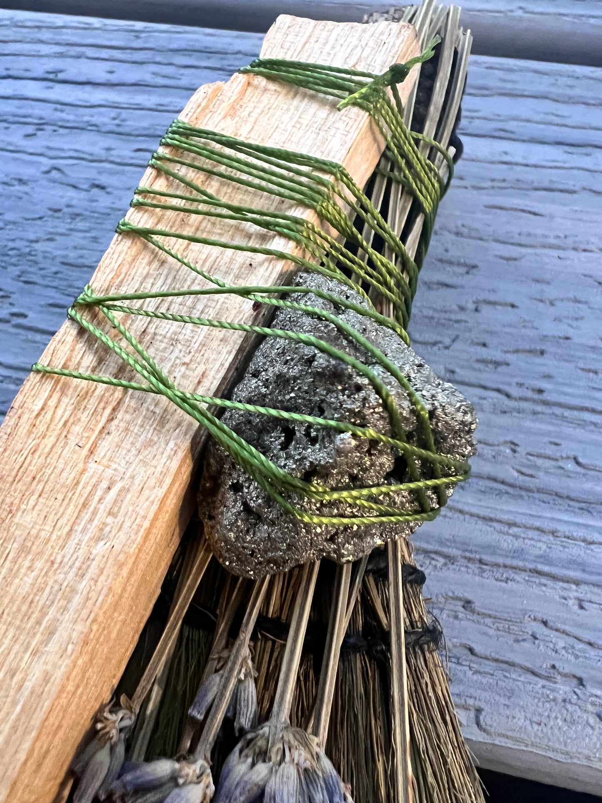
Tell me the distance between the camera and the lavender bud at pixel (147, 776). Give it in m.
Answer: It's about 0.096 m away.
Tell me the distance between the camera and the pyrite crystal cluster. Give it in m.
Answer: It's about 0.100 m away.
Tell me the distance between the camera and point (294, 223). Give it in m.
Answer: It's about 0.116 m away.
